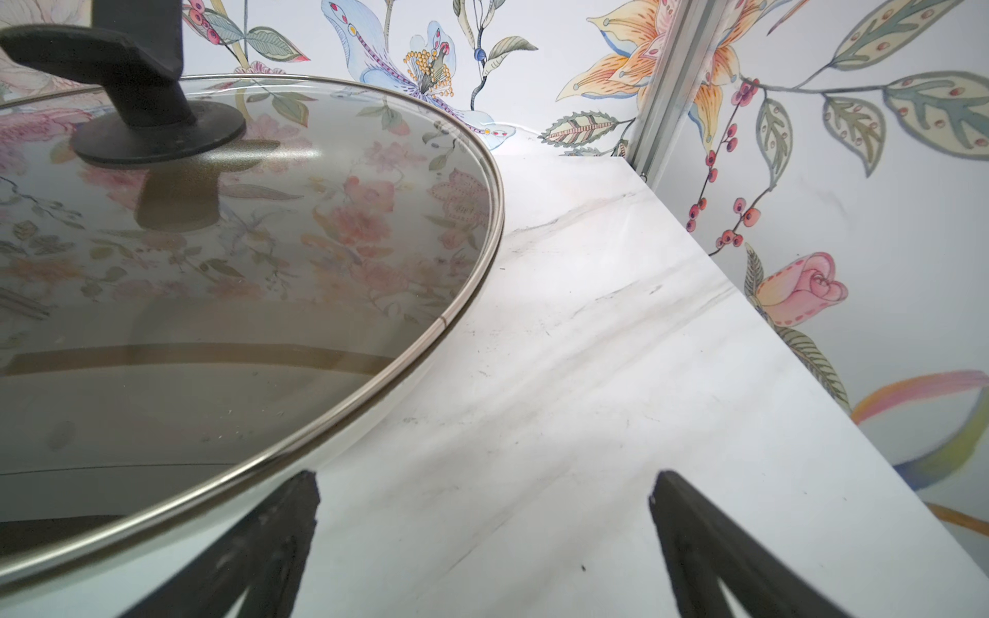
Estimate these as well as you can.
Question: Test item: indicate whether the tall black lid handle at <125, 54> is located left or right of the gripper.
Answer: left

Question: Along the approach axis, how far is the tall black lid handle at <125, 54> ahead of the jaws?
Answer: 3.1 in

